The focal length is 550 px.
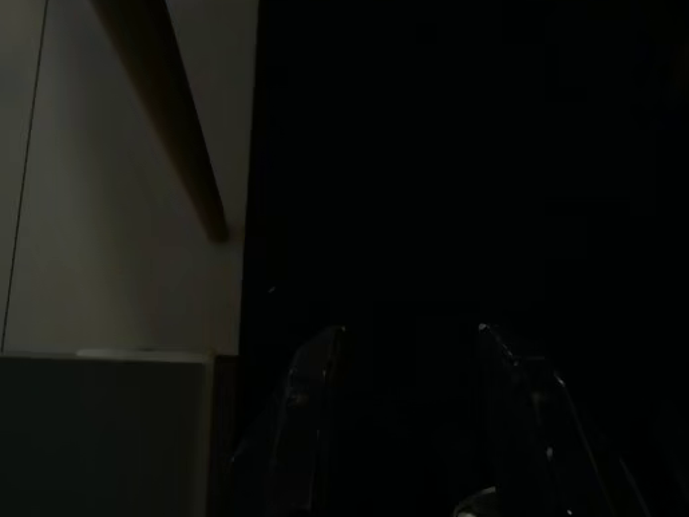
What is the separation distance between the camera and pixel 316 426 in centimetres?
7.6

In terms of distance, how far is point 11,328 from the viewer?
0.777m

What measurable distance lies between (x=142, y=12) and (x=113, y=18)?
0.82 inches

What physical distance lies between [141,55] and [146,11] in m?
0.043

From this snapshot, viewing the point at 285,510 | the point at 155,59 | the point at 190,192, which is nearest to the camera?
the point at 285,510

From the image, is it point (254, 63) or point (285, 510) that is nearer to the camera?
point (285, 510)

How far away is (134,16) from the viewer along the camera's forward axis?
1.323ft

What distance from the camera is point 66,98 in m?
0.842

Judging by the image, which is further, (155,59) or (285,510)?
(155,59)

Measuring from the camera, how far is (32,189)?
0.815 metres

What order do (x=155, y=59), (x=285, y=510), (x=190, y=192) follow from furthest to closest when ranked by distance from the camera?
(x=190, y=192), (x=155, y=59), (x=285, y=510)

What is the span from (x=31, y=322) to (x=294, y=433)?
0.824 meters

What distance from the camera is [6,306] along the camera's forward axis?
78.3 cm

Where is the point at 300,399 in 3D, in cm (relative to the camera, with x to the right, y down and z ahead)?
(-0.6, 2.1, 8.0)

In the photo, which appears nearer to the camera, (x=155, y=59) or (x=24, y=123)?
(x=155, y=59)

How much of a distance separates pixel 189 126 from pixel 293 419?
19.69 inches

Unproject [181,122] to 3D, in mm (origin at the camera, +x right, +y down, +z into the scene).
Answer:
(-151, -126, 522)

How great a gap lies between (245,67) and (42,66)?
0.312 meters

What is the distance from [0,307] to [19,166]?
8.09 inches

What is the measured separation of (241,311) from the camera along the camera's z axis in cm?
73.9

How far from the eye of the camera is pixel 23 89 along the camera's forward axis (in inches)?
33.49

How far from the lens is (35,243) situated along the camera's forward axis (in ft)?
2.619

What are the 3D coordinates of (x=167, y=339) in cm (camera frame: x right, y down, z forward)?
(-24.0, 11.2, 75.6)
